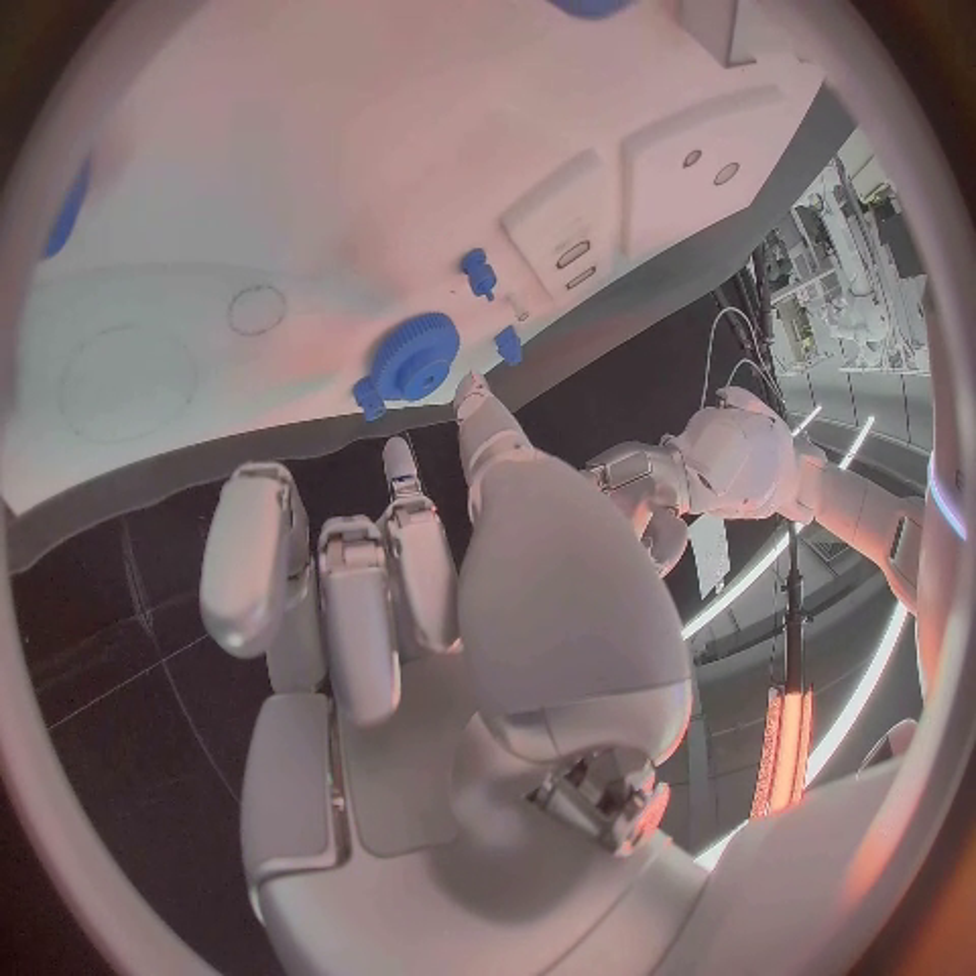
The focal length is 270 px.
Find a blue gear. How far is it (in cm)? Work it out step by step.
Location: (417, 354)
Edge pixels: (380, 394), (452, 322)
Apparent size = sqrt((452 - 380)^2 + (394 - 322)^2) = 102 px
Actual size: about 5.9 cm
Depth = focal length * actual size / apparent size = 270 * 5.9 / 102 = 15.6 cm
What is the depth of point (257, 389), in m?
0.11
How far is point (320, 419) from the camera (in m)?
0.19
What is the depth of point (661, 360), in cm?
61.3
